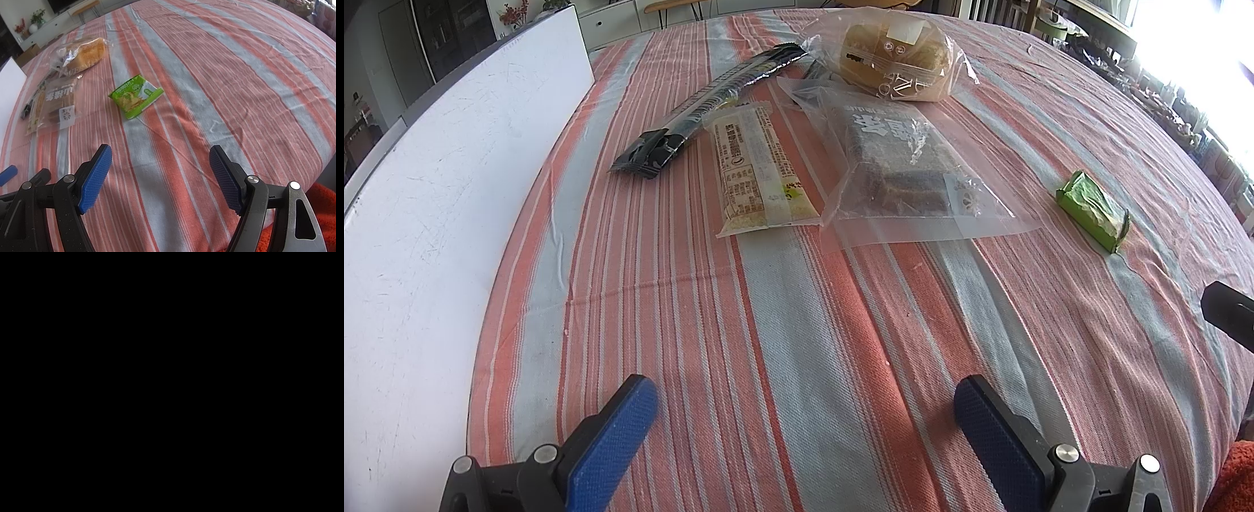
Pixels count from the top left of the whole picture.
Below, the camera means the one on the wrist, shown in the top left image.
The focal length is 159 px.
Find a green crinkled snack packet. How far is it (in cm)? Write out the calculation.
Position in the image: (135, 99)
Edges: (119, 107), (150, 83)
Apparent size = √((150 − 119)² + (107 − 83)²) = 39 px
Physical size ≈ 5.2 cm
Depth = focal length × physical size / apparent size = 159 × 5.2 / 39 = 21.2 cm
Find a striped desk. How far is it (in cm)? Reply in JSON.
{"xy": [225, 63], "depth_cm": 21.6}
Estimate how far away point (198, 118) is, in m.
0.174
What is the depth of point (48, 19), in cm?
206.6
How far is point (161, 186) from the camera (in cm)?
13.7
